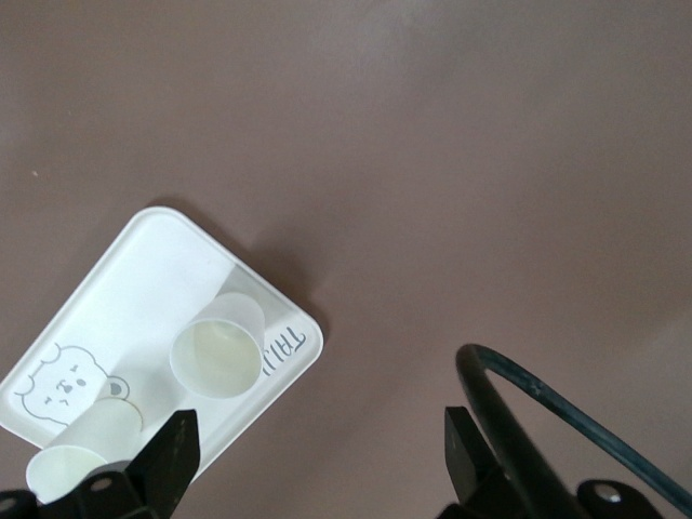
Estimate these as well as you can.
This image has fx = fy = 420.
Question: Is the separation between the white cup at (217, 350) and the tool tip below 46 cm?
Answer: yes

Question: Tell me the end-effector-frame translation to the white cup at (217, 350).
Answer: 10.9 cm left, 5.0 cm down and 22.4 cm forward

